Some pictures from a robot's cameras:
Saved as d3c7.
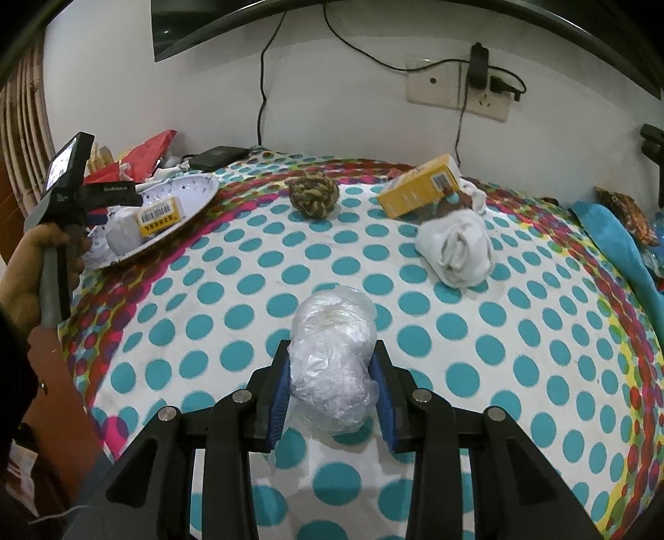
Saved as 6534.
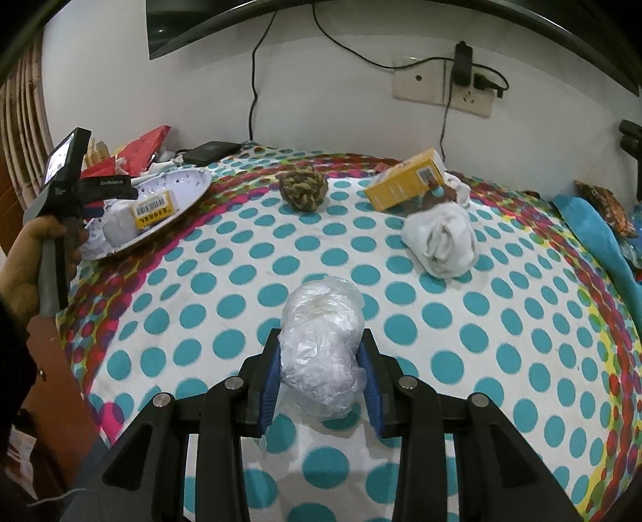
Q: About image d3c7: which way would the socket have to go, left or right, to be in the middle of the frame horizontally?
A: left
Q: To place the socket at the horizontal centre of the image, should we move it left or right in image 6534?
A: left
